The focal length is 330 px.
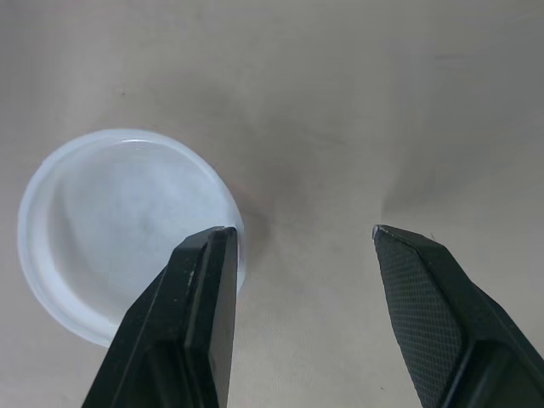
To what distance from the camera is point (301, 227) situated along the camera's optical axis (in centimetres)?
10.6

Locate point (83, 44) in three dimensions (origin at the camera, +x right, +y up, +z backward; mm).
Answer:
(-56, 48, -97)

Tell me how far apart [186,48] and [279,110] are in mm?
33

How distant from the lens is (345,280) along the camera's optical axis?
107mm

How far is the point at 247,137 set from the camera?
101 mm

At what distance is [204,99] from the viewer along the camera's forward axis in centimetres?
9.9

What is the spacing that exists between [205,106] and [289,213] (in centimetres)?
4.2

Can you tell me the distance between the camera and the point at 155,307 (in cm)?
6.1

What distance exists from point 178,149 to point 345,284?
67mm

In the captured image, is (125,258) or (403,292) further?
(125,258)

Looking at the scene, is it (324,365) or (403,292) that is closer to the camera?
(403,292)

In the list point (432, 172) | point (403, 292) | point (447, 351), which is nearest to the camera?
point (447, 351)

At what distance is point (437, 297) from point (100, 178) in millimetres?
93

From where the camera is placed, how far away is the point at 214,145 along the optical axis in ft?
0.33

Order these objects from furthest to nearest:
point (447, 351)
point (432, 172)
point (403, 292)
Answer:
point (432, 172), point (403, 292), point (447, 351)

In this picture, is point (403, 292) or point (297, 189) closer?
point (403, 292)

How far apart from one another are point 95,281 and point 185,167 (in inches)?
1.76

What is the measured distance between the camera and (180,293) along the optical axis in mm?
62

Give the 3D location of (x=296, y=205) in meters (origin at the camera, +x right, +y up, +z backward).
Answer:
(0.007, 0.000, -0.105)

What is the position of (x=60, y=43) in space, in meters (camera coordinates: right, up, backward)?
(-0.063, 0.048, -0.097)

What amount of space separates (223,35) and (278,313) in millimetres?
88

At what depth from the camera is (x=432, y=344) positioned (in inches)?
2.65

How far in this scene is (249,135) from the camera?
101 mm
